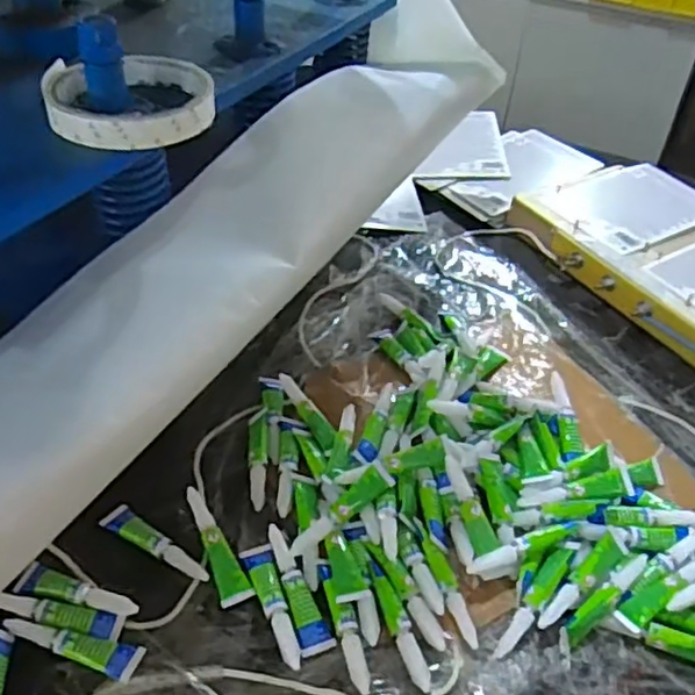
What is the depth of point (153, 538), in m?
0.452
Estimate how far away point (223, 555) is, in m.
0.449
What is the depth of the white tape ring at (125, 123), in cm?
39.7
